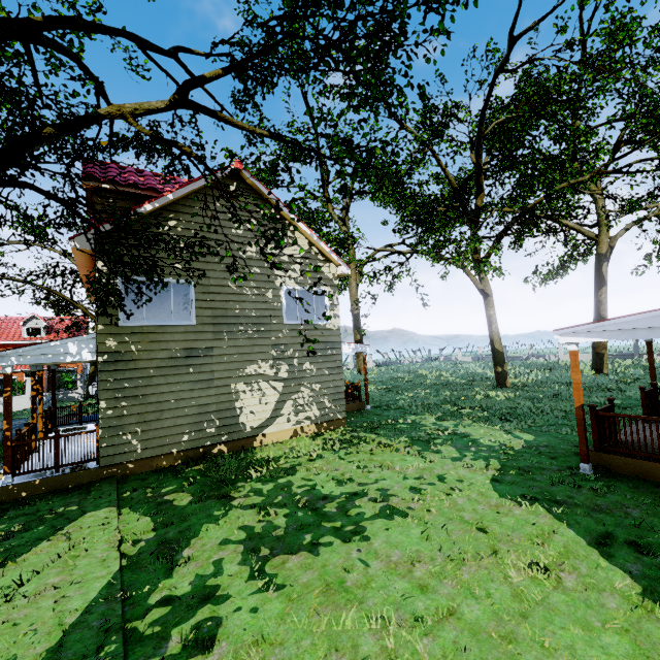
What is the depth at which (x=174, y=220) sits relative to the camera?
10.2 meters

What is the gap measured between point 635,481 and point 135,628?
897 cm

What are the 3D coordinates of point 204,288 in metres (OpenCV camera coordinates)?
(-3.99, -1.33, 10.51)

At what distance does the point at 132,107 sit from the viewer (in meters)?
4.55

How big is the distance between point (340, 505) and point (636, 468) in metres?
6.25

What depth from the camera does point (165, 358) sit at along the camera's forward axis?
31.9 feet

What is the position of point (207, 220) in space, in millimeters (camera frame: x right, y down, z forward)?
(-3978, -3575, 10742)

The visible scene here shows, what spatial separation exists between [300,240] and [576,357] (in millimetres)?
9364

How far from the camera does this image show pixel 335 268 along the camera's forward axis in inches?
529

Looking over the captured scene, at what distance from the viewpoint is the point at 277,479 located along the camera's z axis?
805cm

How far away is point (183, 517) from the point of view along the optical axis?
6.41 meters

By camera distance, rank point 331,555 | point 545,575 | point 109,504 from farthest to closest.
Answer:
point 109,504, point 331,555, point 545,575

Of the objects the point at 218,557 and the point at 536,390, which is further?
the point at 536,390

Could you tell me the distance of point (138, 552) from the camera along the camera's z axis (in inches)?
209

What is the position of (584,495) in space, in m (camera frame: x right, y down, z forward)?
(4.82, 3.14, 6.25)

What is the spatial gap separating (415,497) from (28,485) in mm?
9015

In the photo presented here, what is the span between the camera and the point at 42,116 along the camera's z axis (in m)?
7.57

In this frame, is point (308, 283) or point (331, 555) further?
point (308, 283)

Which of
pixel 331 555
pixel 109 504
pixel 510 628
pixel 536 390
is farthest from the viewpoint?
pixel 536 390

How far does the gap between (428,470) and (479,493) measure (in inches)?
58.7

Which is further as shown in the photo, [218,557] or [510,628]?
[218,557]

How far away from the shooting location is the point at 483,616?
3662 mm

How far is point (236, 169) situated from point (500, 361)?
65.3 ft
